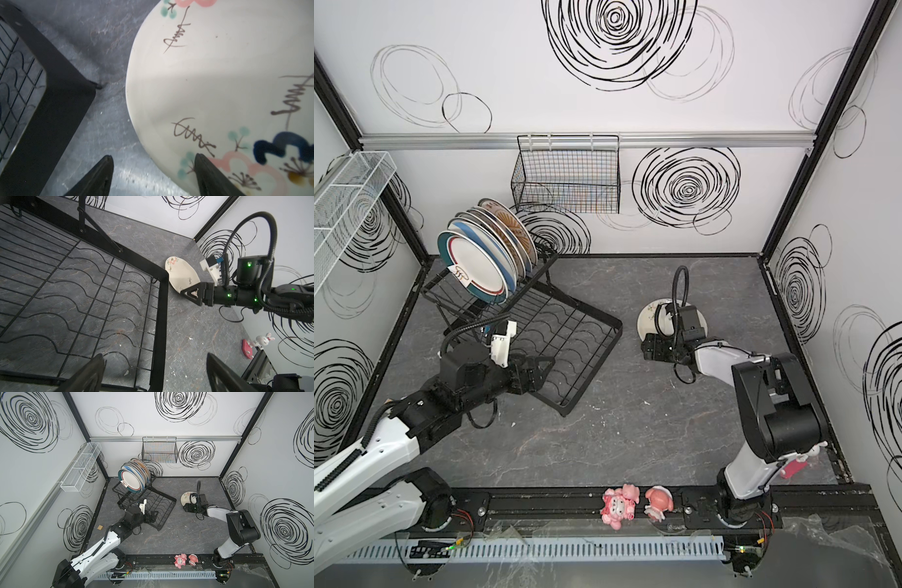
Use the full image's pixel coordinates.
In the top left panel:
The z-distance from the camera to the flowered plate near <212, 84> is 108 millimetres.
The z-distance from the camera to point <239, 80> is 101 millimetres.
The range from the camera to the table near <105, 50> is 168 millimetres.
